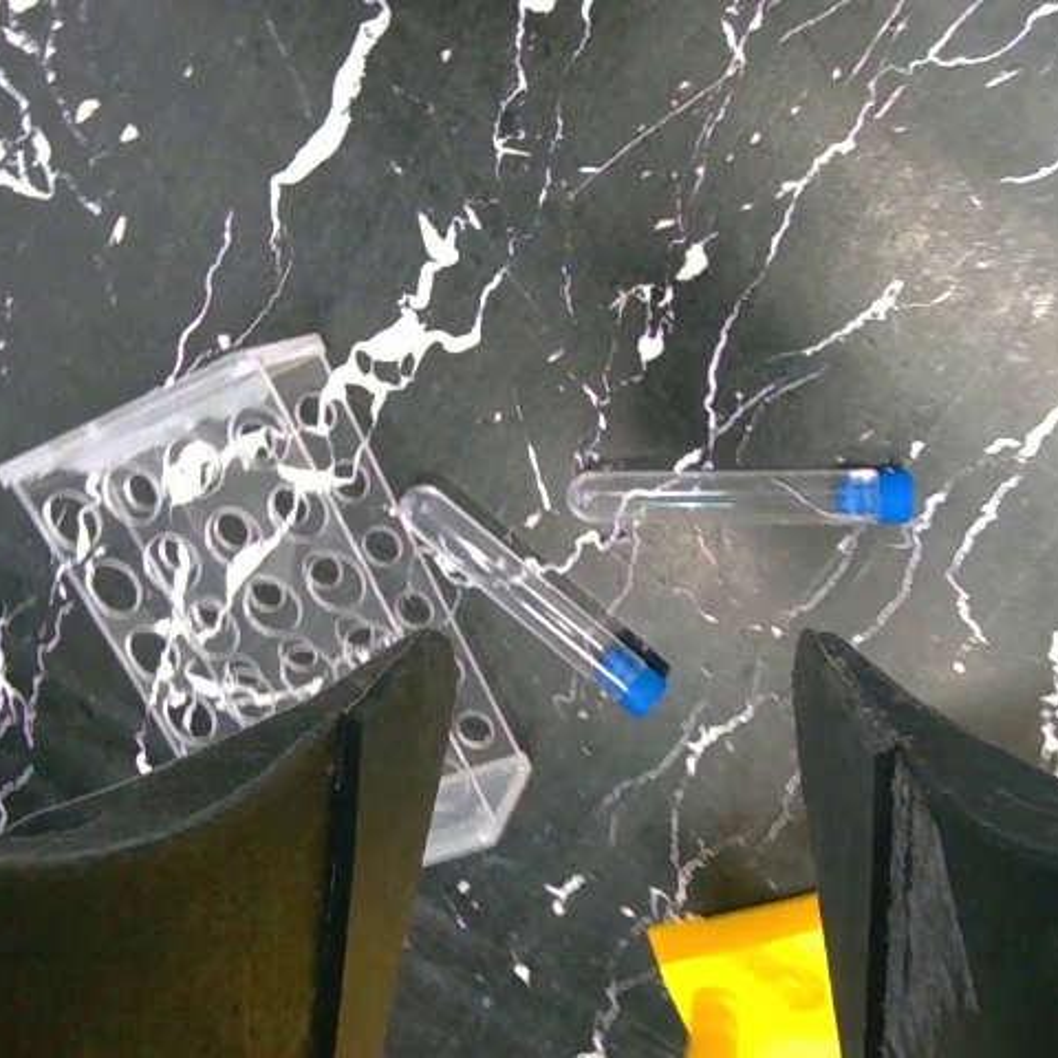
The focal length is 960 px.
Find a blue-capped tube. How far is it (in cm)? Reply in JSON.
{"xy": [488, 567], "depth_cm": 25.3}
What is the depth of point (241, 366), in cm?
21.5
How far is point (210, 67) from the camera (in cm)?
22.6
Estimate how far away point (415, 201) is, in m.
0.229
